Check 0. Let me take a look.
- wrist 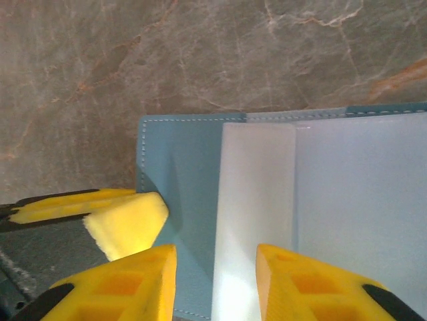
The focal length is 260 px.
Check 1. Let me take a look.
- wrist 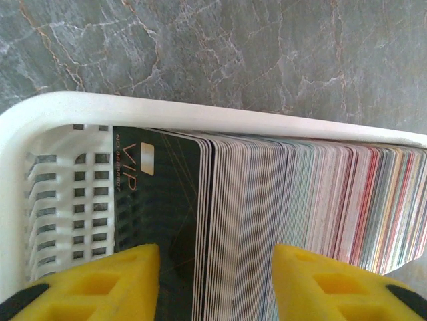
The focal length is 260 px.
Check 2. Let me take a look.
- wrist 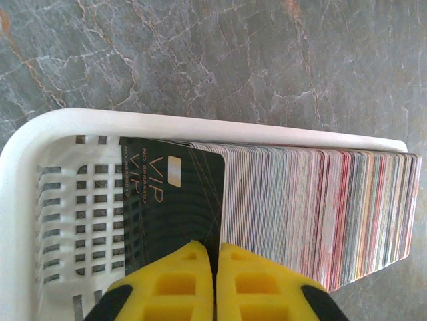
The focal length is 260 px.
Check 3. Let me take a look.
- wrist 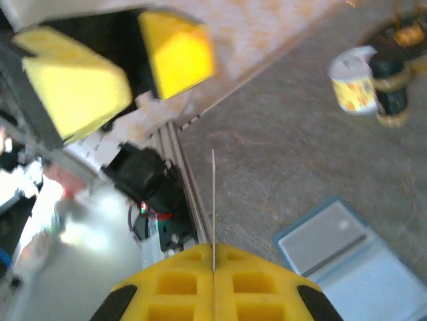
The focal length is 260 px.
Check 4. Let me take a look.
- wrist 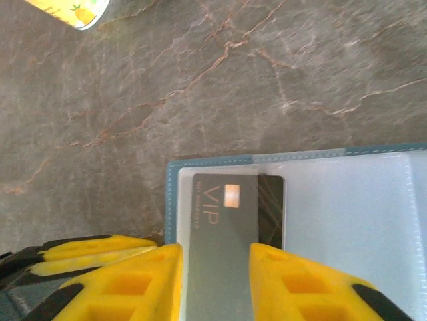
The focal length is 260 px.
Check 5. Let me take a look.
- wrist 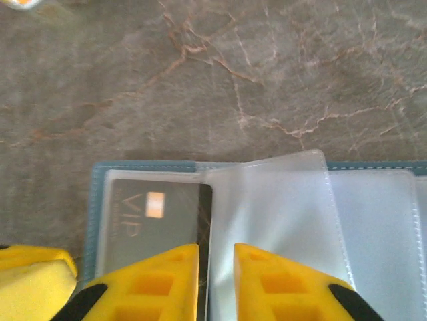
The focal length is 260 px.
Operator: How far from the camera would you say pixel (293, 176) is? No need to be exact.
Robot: about 0.10 m
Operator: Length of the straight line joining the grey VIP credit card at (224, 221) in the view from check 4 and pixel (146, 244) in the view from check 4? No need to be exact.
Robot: about 0.06 m
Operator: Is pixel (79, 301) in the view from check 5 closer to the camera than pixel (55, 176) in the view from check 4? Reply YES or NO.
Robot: YES
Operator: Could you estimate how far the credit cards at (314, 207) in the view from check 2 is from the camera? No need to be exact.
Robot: about 0.13 m
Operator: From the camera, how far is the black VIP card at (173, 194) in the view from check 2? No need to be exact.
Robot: about 0.10 m
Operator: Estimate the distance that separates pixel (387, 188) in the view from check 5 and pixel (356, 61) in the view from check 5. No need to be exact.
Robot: about 0.05 m
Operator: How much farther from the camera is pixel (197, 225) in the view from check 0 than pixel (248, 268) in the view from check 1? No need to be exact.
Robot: 0.03 m
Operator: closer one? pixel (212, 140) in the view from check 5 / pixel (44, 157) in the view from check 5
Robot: pixel (212, 140) in the view from check 5
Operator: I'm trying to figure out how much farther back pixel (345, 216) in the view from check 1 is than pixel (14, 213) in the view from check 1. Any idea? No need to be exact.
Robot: about 0.06 m
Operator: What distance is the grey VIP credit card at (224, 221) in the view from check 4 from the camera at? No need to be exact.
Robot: about 0.13 m
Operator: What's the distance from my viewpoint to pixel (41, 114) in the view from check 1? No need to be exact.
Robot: about 0.06 m
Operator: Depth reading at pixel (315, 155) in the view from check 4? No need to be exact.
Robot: about 0.12 m
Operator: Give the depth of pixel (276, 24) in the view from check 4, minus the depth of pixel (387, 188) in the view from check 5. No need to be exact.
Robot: 0.05 m
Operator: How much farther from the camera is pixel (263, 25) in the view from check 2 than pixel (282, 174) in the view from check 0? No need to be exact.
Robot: 0.07 m
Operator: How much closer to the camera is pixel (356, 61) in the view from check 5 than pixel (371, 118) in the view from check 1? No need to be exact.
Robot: 0.12 m
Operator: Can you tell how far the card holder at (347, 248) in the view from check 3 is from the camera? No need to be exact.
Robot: about 0.29 m
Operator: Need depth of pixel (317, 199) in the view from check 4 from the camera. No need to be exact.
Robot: about 0.11 m
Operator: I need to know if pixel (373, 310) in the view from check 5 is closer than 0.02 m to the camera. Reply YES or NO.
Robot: NO
